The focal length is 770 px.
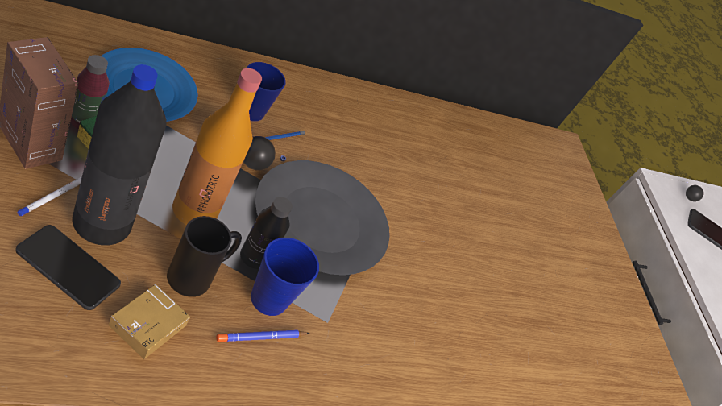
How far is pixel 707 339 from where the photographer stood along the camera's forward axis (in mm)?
1568

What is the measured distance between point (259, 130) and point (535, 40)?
2.325 ft

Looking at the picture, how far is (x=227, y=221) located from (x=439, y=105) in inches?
25.88

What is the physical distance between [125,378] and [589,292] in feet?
3.035

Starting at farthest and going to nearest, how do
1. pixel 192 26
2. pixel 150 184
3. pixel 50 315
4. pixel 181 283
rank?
pixel 192 26, pixel 150 184, pixel 181 283, pixel 50 315

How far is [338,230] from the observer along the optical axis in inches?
53.58

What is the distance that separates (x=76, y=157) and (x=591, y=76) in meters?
1.225

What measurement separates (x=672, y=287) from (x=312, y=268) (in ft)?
2.983

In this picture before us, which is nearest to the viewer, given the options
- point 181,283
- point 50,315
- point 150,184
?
point 50,315

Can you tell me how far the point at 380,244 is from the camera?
4.489 ft

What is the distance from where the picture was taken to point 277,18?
5.341ft

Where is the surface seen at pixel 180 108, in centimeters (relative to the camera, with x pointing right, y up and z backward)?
(-32.3, 16.9, -138.0)

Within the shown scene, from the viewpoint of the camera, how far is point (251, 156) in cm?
133.5

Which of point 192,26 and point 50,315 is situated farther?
point 192,26

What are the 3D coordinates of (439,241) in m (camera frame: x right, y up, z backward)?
(0.148, -0.072, -1.458)

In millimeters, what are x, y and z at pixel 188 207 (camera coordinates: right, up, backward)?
(-270, -7, -1211)

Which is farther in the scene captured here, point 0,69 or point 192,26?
point 192,26

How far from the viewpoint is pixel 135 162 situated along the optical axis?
102.7cm

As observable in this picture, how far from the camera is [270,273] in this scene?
1114 millimetres

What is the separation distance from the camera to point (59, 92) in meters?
1.093

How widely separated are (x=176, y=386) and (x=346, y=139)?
0.647 meters

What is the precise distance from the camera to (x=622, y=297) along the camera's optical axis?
5.167ft
